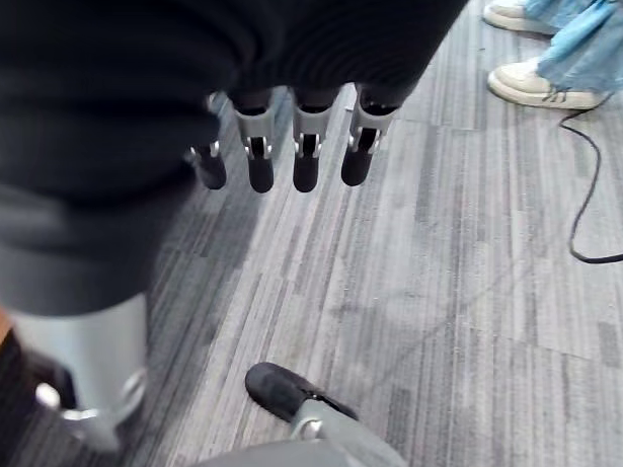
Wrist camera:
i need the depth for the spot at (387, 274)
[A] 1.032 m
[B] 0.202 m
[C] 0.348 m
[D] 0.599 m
[D] 0.599 m

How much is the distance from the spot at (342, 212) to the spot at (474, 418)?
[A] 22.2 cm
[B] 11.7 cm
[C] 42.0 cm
[C] 42.0 cm

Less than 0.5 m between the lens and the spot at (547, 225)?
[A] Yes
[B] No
[B] No

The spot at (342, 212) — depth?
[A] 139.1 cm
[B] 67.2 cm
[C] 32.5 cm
[B] 67.2 cm

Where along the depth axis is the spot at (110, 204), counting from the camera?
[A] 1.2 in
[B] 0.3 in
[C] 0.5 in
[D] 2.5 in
[D] 2.5 in

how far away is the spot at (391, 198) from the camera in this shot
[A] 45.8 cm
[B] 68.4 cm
[B] 68.4 cm

